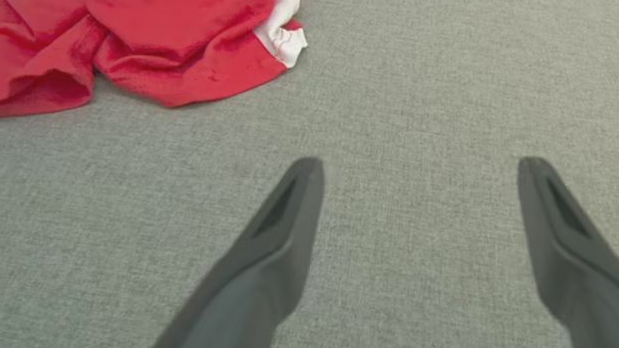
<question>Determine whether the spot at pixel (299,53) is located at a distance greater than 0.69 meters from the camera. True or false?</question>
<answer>False.</answer>
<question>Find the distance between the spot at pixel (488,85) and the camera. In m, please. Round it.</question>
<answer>0.27 meters.</answer>
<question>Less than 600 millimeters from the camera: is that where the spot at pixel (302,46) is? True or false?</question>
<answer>True.</answer>
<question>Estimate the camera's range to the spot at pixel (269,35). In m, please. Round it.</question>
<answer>0.28 meters.</answer>
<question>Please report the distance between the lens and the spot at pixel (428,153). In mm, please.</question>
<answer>234 millimeters.</answer>
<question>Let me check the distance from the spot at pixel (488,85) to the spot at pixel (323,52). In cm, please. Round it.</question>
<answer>10 centimeters.</answer>
